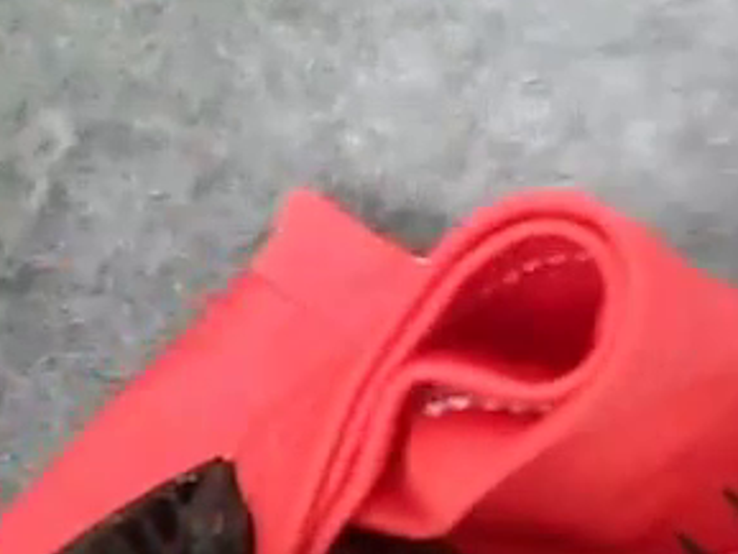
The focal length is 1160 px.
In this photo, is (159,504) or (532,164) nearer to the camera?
(159,504)

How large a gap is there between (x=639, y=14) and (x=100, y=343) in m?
0.10

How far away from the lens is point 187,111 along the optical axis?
182 millimetres

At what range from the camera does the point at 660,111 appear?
18.8 cm

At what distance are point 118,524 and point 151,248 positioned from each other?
0.237ft

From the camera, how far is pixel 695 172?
0.620ft

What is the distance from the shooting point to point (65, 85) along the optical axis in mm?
180

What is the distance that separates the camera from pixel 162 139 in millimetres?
182

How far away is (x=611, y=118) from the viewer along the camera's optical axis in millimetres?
187

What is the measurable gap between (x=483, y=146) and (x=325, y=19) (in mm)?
32

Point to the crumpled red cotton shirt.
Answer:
(637, 437)

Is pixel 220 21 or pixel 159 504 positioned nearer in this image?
pixel 159 504

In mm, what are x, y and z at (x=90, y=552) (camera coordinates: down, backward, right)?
(27, -112, -27)

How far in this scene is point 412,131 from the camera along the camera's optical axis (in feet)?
0.61

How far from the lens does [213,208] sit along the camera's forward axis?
0.18m

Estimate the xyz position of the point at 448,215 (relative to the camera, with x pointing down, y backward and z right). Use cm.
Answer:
(-1.0, -18.7, 1.3)
